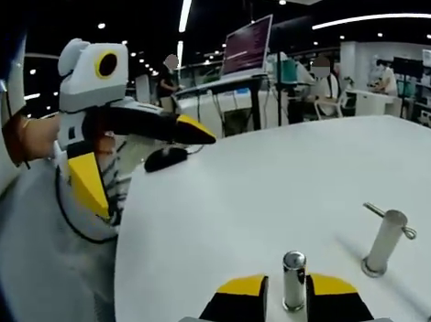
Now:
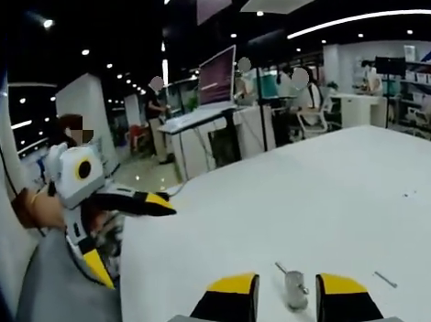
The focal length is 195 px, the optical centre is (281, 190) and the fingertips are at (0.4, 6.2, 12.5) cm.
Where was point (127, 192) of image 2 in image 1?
[153, 110]
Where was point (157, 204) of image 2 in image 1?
[189, 125]
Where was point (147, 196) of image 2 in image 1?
[178, 116]
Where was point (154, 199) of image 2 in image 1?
[187, 120]
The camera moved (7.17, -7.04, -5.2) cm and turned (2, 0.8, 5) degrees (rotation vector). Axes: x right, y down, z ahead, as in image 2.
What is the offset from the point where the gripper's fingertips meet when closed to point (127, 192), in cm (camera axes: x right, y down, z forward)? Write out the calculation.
Match in image 1: (153, 110)
Lens distortion: too large to triangulate
Estimated depth ≈ 21.1 cm
Right of the camera ≈ -21.5 cm
Down from the camera ≈ 0.3 cm
Offset = (right, down, depth) − fingertips = (-21.5, 0.3, 21.1) − (0.4, 6.2, 12.5) = (-21.9, -5.9, 8.6) cm
Would closing now pinch that exact spot? no
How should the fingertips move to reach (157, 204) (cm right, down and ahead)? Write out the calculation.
Match in image 1: (189, 125)
Lens distortion: too large to triangulate
Estimated depth ≈ 22.3 cm
Right of the camera ≈ -16.7 cm
Down from the camera ≈ 1.9 cm
Offset = (right, down, depth) − fingertips = (-16.7, 1.9, 22.3) − (0.4, 6.2, 12.5) = (-17.1, -4.3, 9.8) cm
Would closing now pinch that exact spot? no
